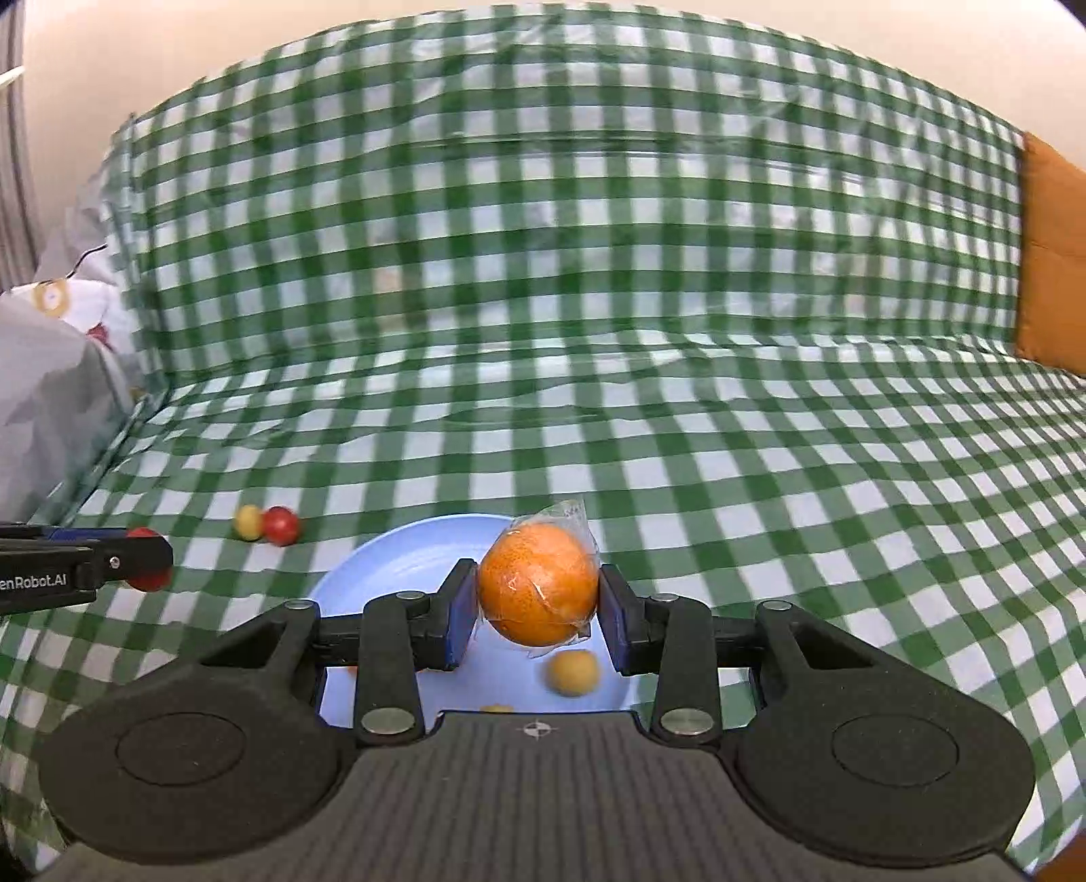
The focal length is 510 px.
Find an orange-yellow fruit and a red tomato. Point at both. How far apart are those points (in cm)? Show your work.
Orange-yellow fruit: pixel (537, 577), depth ≈ 12.1 cm
Red tomato: pixel (280, 522), depth ≈ 35.9 cm
Difference across the image ≈ 20.2 cm
Depth difference = 35.9 − 12.1 = 23.8 cm
Distance = √(difference across the image² + depth difference²) = √(20.2² + 23.8²) = 31.2 cm
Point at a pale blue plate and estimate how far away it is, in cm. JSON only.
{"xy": [416, 555], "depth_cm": 33.2}
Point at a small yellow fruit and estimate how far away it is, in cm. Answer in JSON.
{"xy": [571, 672], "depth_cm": 25.1}
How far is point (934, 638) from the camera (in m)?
0.25
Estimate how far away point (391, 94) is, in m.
0.46
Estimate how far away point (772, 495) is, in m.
0.38
